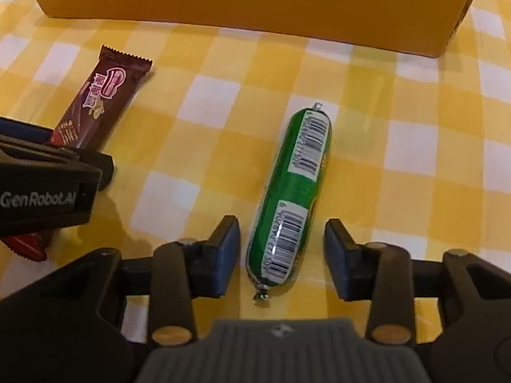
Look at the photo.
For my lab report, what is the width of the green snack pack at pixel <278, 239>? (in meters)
Something like 0.02 meters.
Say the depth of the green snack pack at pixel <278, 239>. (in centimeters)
Estimated at 14 centimeters.
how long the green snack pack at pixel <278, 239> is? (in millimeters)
Roughly 93 millimeters.
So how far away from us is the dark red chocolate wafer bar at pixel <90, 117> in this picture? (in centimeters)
That's 17 centimeters.
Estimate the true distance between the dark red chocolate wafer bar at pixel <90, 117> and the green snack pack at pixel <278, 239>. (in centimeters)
Approximately 11 centimeters.
